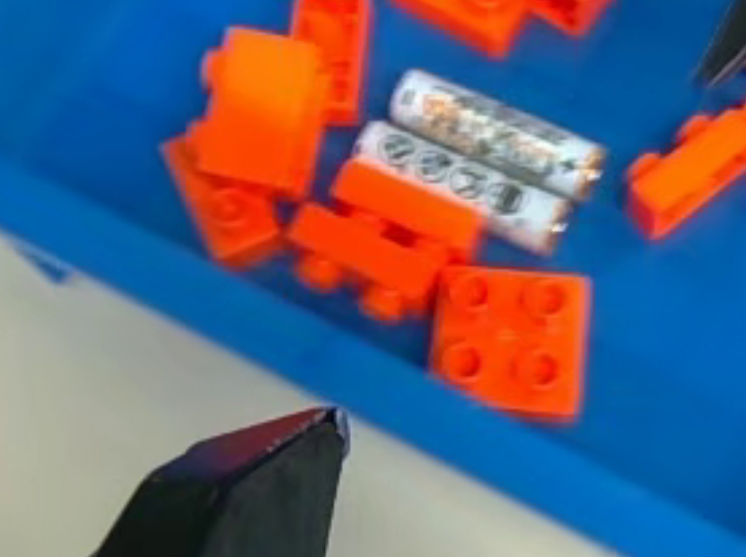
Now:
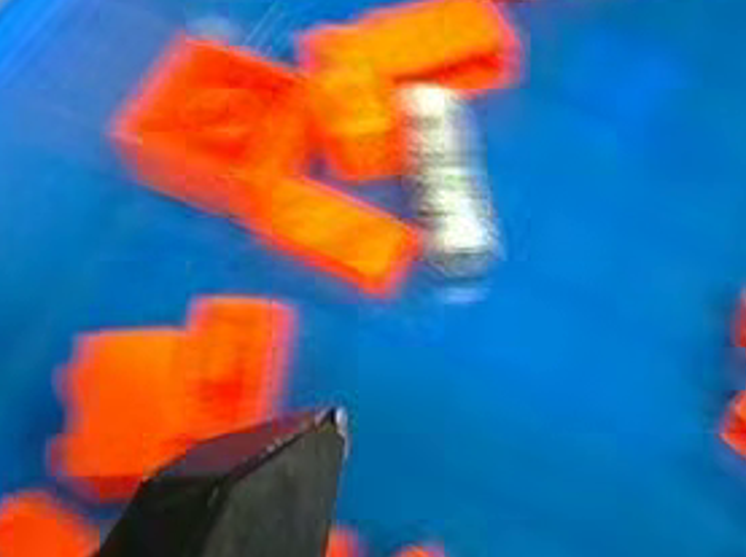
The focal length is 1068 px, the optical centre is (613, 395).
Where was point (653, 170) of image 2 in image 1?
out of view
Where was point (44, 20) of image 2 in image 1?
out of view
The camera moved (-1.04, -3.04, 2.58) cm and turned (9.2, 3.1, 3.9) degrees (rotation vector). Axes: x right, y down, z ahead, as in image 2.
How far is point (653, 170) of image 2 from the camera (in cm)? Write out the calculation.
Match in image 1: out of view, so can't triangulate
Depth by eye ≈ 25.4 cm
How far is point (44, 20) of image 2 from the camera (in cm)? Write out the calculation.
Match in image 1: out of view, so can't triangulate
Depth by eye ≈ 18.6 cm
